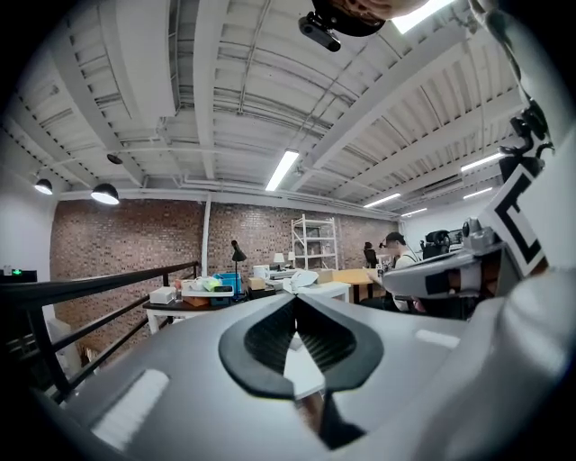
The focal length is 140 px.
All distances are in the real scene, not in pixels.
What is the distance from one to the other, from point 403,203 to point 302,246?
4296mm

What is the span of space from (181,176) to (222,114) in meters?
1.613

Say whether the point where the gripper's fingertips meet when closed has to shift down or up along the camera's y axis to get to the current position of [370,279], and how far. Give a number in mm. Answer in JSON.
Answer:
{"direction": "down", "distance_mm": 518}

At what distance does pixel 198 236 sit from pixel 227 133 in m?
2.139

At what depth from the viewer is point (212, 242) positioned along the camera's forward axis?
2.729m

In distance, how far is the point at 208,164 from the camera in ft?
6.758

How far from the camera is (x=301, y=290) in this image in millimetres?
1194

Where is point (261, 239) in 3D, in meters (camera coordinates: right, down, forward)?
(-0.702, 0.272, 3.190)

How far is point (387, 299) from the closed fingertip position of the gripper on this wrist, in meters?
1.561

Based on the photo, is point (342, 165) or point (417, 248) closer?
point (342, 165)

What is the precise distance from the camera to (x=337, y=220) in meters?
4.308

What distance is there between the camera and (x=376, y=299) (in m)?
1.214

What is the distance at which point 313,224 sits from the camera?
11.244 ft

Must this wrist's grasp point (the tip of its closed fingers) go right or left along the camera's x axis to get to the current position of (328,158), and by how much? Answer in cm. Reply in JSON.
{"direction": "right", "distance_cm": 62.2}

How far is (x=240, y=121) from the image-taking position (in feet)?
5.193

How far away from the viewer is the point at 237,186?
2.716 meters

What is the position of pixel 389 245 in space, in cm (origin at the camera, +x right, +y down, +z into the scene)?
(111.5, 20.1, 134.4)

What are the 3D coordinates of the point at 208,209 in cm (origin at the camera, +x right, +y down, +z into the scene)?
(-180.7, -40.2, 270.2)

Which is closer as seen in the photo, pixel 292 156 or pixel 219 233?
pixel 292 156

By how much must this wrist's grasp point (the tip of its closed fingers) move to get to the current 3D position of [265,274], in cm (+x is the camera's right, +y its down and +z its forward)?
(-31.4, 49.9, 144.0)

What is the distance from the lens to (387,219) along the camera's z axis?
5.348 metres

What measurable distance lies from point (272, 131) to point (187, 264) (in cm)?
252.9

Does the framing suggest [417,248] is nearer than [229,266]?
No

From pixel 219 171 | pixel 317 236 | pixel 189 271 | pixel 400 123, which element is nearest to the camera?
pixel 400 123

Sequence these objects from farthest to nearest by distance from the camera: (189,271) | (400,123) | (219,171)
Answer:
(219,171)
(189,271)
(400,123)

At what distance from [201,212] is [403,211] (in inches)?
264.77

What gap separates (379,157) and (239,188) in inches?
121.32
